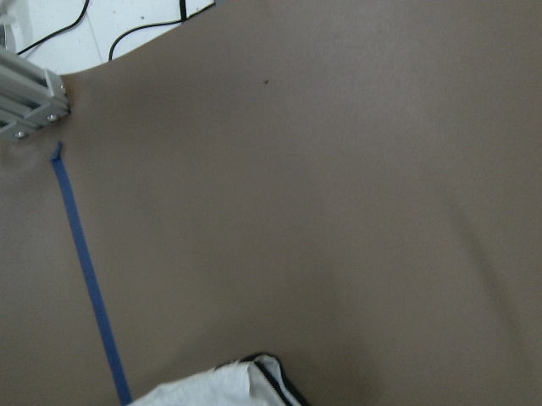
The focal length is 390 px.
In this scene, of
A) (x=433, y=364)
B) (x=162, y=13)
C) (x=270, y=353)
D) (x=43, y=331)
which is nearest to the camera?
(x=433, y=364)

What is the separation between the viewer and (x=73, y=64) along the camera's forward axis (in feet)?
1.524

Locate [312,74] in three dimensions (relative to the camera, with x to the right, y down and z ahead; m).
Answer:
(0.029, -0.092, 0.284)

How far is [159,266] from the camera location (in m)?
0.292

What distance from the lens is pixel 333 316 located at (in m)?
0.258

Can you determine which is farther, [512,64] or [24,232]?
[24,232]

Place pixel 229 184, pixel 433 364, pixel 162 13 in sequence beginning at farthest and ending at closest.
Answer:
1. pixel 162 13
2. pixel 229 184
3. pixel 433 364

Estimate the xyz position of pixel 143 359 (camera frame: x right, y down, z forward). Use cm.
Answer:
(-9.4, 11.5, 28.5)

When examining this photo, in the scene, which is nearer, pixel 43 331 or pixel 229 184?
pixel 229 184

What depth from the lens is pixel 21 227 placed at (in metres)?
0.328

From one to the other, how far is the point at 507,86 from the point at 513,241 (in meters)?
0.099

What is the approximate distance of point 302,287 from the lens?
265mm

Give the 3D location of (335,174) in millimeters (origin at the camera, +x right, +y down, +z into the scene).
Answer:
(44, -19, 270)

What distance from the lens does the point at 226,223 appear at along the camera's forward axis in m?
0.284

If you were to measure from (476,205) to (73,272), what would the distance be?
0.978ft

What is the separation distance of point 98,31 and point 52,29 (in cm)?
7.0

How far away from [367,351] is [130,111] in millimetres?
252

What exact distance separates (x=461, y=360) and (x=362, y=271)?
3.07 inches

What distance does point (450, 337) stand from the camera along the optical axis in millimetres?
241

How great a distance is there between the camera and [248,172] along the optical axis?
0.937ft

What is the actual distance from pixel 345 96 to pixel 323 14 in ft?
0.217

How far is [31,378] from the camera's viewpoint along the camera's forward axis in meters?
0.306
